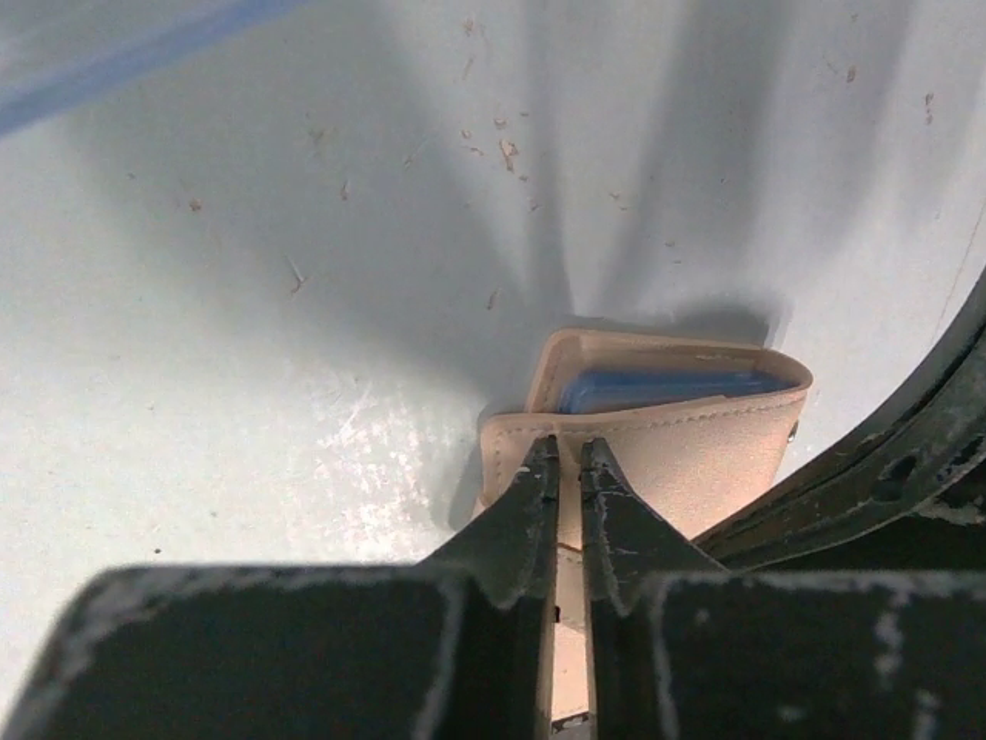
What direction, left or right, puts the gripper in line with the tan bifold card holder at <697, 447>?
Right
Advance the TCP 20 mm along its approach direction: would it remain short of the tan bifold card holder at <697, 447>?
Nope
